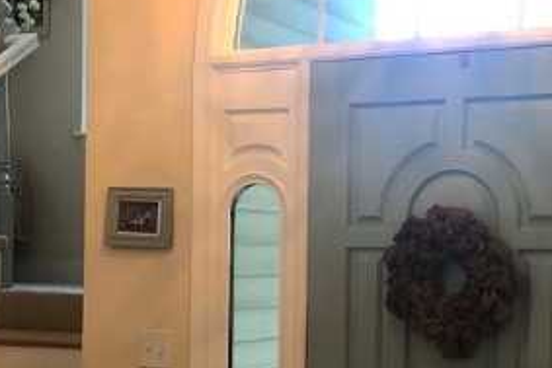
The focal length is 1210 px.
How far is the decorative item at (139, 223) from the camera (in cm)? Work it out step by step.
Endpoints: (104, 219), (173, 219)
Real size ≈ 21.9 cm
Apparent size = 173 − 104 = 69 px
Depth = focal length × real size / apparent size = 1210 × 21.9 / 69 = 384.0 cm
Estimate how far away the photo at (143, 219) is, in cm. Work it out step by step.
Endpoints: (105, 219), (173, 219)
Real size ≈ 21.8 cm
Apparent size = 173 − 105 = 68 px
Depth = focal length × real size / apparent size = 1210 × 21.8 / 68 = 387.9 cm
